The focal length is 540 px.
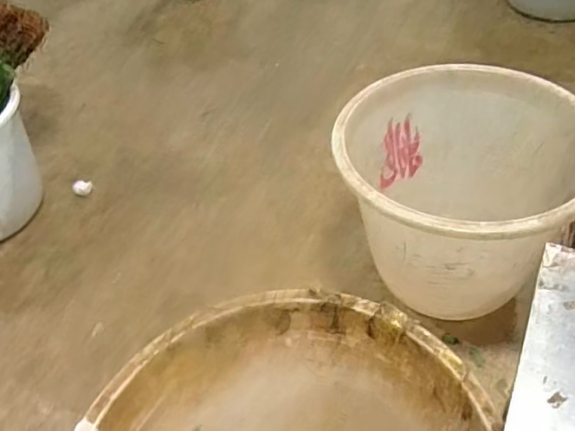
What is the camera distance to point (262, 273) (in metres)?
1.886

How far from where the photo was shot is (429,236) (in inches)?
50.08

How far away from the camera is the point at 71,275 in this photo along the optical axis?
1.999 meters

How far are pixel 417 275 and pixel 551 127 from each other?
585 mm

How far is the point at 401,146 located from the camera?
1760mm

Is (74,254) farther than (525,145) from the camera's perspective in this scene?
Yes

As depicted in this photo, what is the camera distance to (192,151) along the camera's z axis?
8.085 ft

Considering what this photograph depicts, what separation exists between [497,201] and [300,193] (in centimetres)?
78.1

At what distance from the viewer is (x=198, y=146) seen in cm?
248.8

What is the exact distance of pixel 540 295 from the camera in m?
0.795

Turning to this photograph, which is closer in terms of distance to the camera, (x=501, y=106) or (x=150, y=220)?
(x=501, y=106)

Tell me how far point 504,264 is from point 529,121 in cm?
48.1

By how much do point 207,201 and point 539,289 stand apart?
1597mm

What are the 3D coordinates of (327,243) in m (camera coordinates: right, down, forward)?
(0.146, 0.101, 1.930)

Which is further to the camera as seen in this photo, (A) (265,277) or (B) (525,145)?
(A) (265,277)

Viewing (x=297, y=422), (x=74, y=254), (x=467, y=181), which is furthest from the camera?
(x=74, y=254)

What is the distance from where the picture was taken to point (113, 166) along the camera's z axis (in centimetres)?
243.9

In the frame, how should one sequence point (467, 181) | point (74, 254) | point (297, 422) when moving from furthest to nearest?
point (74, 254), point (467, 181), point (297, 422)

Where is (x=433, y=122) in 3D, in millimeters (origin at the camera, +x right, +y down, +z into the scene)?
(478, -305, 1739)

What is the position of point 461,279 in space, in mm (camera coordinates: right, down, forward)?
(449, 166, 1363)

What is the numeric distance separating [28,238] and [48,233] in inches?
3.06

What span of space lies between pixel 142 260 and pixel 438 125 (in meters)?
1.161

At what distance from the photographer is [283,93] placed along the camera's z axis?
8.984 feet
